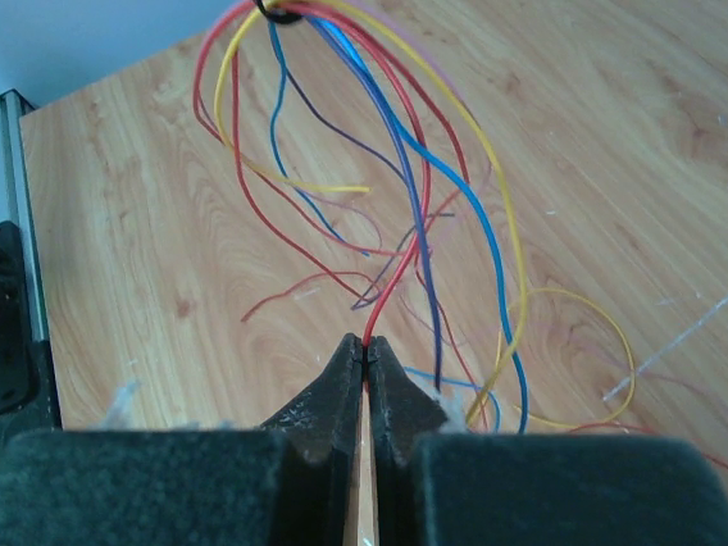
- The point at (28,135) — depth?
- around 558 mm
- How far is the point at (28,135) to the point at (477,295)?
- around 525 mm
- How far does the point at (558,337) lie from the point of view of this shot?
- around 340 mm
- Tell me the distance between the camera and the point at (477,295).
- around 366 mm
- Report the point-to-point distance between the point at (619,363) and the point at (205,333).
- around 302 mm
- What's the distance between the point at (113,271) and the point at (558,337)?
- around 372 mm
